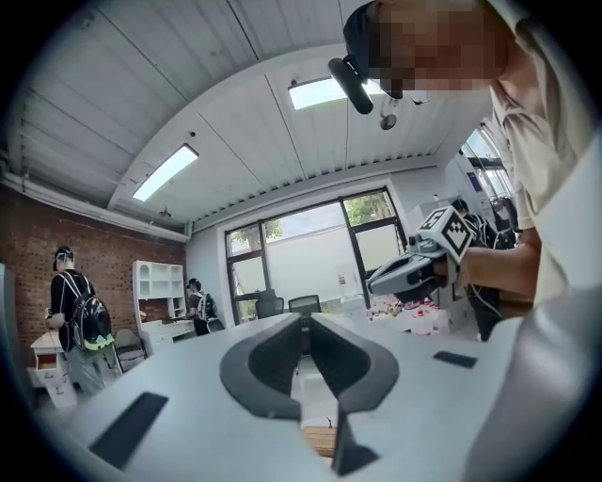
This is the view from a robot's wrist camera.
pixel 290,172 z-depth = 2.23 m
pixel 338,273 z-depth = 2.01 m
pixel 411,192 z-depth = 2.22 m
